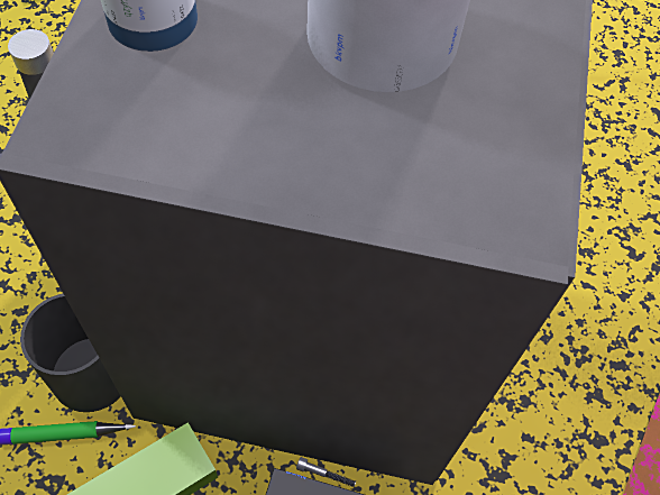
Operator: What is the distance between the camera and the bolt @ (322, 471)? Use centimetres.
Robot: Approx. 72.9 cm.
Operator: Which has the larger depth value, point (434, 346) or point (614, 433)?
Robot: Point (614, 433).
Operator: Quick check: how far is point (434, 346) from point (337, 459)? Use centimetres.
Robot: Approx. 29.8 cm.
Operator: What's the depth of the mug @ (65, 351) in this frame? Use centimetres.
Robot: Approx. 78.3 cm.
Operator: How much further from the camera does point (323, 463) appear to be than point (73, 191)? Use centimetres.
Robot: Approx. 34.0 cm.
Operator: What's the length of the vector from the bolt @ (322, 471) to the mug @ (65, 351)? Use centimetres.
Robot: Approx. 28.3 cm.
